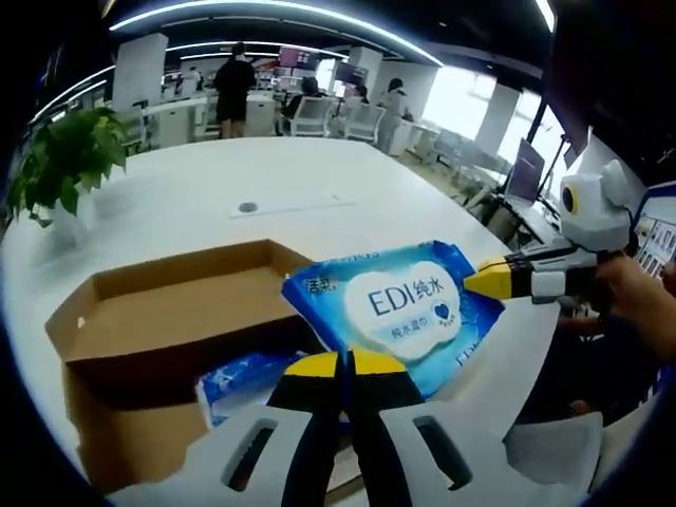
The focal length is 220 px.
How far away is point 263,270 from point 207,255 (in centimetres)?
8.3

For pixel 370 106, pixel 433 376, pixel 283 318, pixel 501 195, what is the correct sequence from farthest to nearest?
pixel 370 106, pixel 501 195, pixel 283 318, pixel 433 376

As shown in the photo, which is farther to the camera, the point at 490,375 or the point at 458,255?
the point at 490,375

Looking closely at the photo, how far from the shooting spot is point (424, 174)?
3.507m

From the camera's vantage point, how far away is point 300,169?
633 mm

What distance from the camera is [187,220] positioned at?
0.360 meters

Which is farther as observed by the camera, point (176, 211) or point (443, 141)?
point (443, 141)

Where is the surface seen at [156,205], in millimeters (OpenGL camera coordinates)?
(-435, 107, -366)

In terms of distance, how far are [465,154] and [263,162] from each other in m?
4.605

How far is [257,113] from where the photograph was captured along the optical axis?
2.286m

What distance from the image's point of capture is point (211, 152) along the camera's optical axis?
0.628 meters

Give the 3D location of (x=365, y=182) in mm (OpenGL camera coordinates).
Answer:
(61, 217, -668)

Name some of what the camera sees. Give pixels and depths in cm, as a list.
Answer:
- open brown cardboard shoe box [169, 317]: 16.5 cm

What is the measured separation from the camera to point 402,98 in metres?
2.812

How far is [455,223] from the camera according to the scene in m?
0.617

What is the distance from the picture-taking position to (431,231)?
0.534m

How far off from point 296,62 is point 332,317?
3459mm

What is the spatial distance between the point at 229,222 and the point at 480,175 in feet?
7.758
